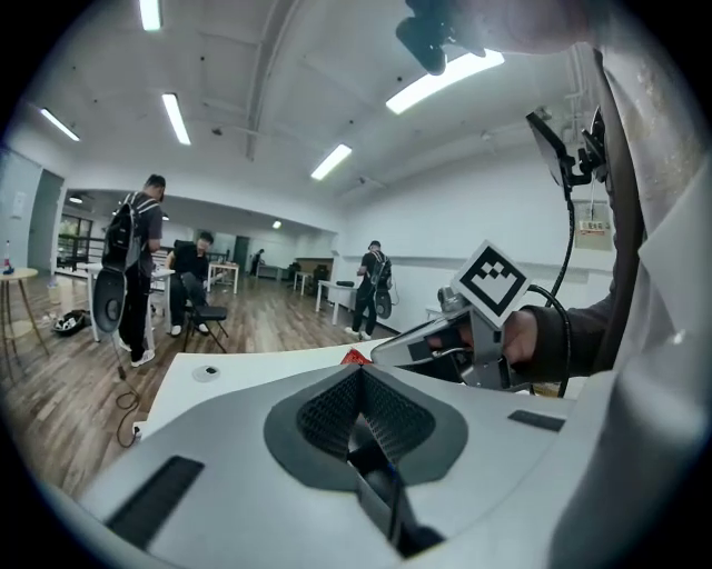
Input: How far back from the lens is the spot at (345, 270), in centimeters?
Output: 443.2 cm
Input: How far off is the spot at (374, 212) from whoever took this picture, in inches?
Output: 144.6 in
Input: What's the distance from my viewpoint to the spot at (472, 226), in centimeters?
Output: 202.6 cm
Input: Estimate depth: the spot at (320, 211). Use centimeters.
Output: 426.2 cm
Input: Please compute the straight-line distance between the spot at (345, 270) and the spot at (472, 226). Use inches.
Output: 122.9 in
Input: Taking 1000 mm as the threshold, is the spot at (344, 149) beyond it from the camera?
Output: yes
